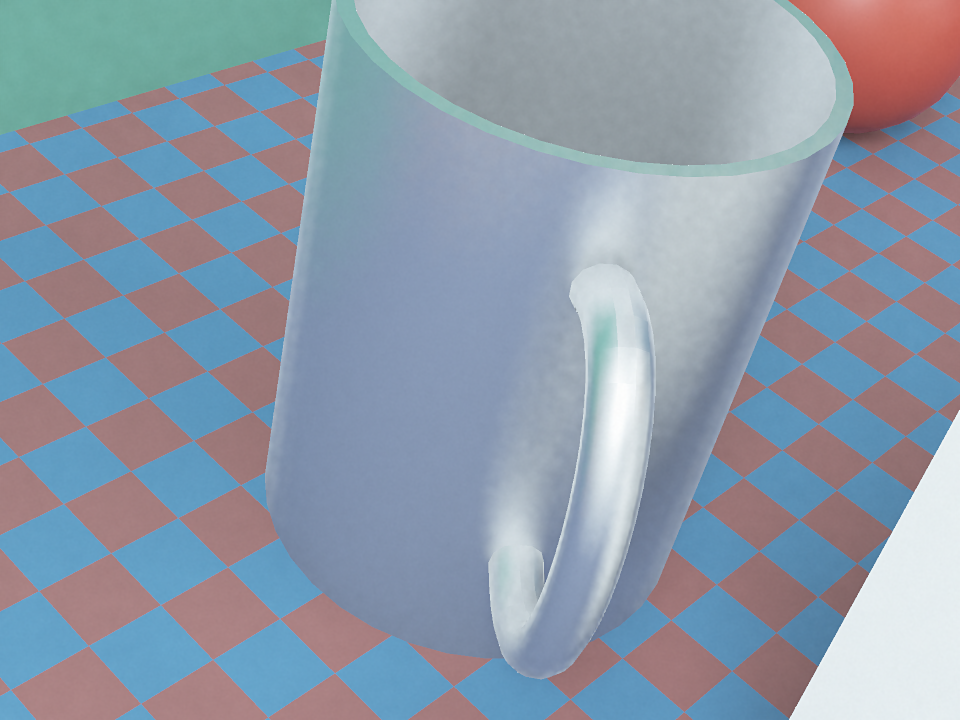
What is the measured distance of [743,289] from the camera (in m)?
0.235

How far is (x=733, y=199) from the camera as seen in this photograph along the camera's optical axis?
0.711 feet

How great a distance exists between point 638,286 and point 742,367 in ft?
0.149

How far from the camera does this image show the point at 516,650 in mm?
234

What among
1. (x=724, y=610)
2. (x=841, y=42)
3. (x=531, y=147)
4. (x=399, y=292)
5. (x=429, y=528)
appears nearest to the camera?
(x=531, y=147)

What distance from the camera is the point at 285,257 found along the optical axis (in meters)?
0.362

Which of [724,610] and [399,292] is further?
[724,610]

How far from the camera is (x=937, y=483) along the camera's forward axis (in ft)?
0.591

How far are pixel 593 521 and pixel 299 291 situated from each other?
8.2 cm

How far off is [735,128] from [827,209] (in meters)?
0.162

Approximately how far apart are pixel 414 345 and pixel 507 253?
1.05 inches

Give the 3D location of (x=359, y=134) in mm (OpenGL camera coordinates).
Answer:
(-19, 35, -226)

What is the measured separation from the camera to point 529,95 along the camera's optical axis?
0.971ft

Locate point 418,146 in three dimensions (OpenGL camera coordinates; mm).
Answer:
(-9, 32, -217)

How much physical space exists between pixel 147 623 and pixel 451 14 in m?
0.128

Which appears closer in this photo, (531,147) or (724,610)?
(531,147)

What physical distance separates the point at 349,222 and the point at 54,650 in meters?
0.096

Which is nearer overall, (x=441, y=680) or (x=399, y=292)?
(x=399, y=292)

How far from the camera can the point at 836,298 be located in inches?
15.58

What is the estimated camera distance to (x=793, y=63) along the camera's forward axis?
0.854 ft

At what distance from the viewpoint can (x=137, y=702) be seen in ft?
0.843

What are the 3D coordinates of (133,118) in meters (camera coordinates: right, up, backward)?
(-0.094, 0.066, -0.396)

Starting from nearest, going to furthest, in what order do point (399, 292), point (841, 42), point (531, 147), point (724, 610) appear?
1. point (531, 147)
2. point (399, 292)
3. point (724, 610)
4. point (841, 42)
